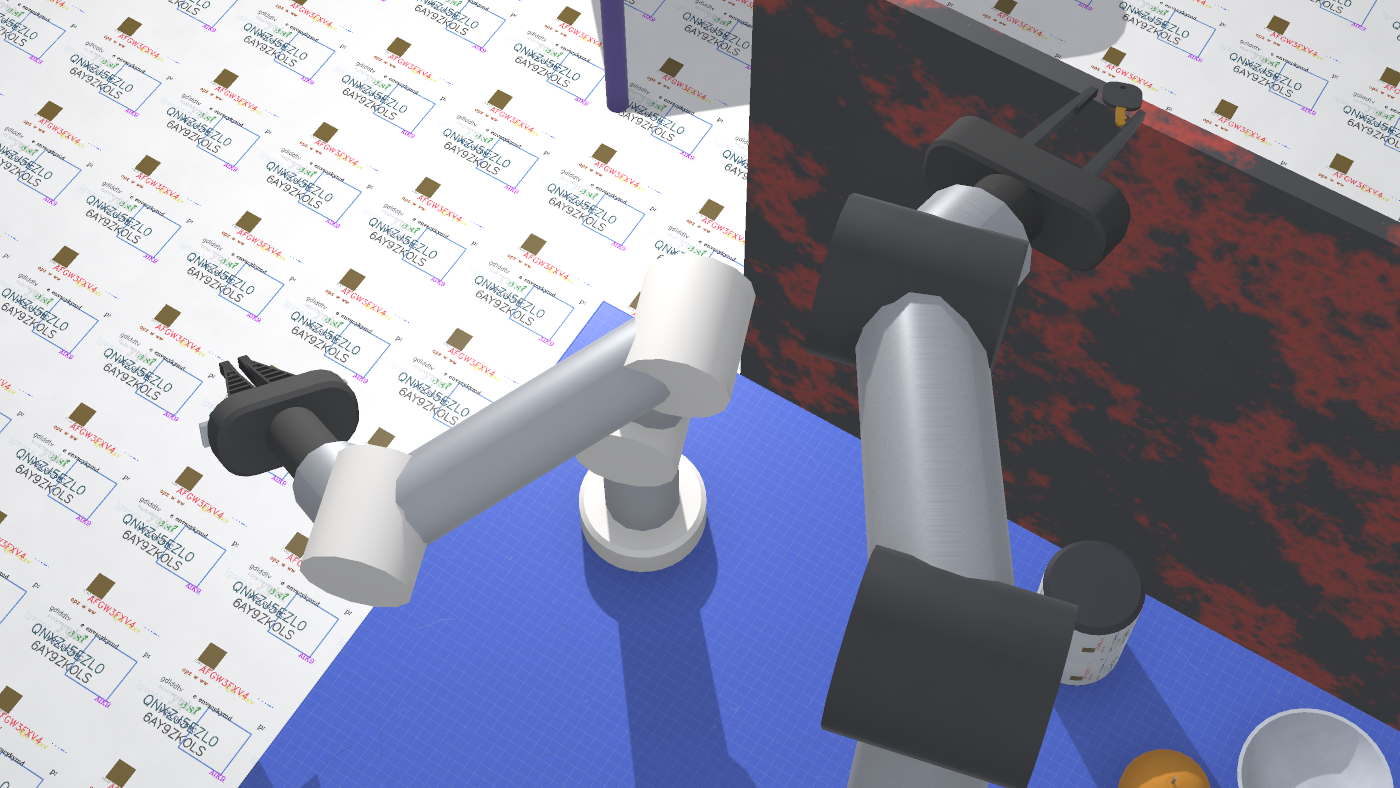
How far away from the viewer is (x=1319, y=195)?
158.8cm

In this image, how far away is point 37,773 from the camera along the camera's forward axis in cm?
225.6

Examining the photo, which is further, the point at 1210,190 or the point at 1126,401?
the point at 1126,401

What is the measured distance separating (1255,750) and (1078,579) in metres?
0.192

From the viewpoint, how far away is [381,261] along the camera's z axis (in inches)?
100.84

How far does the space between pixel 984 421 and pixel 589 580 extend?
0.543 meters

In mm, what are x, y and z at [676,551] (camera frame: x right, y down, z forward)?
(-18, 121, 1637)

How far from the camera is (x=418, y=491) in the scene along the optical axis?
1.376m

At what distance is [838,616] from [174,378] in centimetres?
112.8

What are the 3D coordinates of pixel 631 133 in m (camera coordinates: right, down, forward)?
(-0.085, -0.325, 2.651)

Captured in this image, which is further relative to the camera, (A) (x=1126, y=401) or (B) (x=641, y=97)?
(B) (x=641, y=97)

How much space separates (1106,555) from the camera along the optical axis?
1.543m

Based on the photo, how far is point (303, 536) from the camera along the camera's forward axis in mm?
2388

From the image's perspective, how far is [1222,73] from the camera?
106.13 inches

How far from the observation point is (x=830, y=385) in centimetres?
224.3

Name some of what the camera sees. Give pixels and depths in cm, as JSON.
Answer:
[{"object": "key", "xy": [1122, 99], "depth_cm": 143.2}]

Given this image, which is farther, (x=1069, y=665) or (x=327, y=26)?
(x=327, y=26)

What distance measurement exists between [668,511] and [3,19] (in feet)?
5.002
